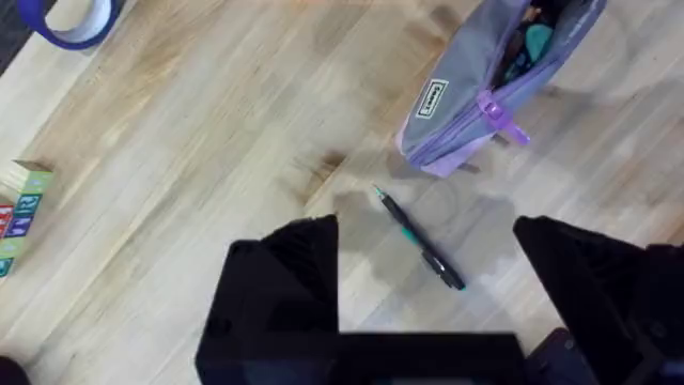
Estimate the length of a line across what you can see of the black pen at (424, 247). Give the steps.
Real span: about 14.2 cm
Endpoints: (374, 187), (460, 289)
Span in pixels = sqrt((460 - 374)^2 + (289 - 187)^2) = 133 px
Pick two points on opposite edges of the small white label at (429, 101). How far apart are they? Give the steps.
Real span: about 4.1 cm
Endpoints: (422, 118), (440, 79)
Span in pixels = sqrt((440 - 422)^2 + (118 - 79)^2) = 43 px
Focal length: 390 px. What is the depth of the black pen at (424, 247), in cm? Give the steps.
Depth = focal length * real span / span in pixels = 390 * 14.2 / 133 = 41.6 cm
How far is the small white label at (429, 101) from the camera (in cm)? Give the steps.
Depth = focal length * real span / span in pixels = 390 * 4.1 / 43 = 37.2 cm
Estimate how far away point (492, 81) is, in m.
0.328
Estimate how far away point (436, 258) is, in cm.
41.7
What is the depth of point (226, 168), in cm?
45.9
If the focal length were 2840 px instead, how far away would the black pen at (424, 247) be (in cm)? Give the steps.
Depth = focal length * real span / span in pixels = 2840 * 14.2 / 133 = 303.2 cm
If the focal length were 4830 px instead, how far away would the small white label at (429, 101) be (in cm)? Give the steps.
Depth = focal length * real span / span in pixels = 4830 * 4.1 / 43 = 460.5 cm
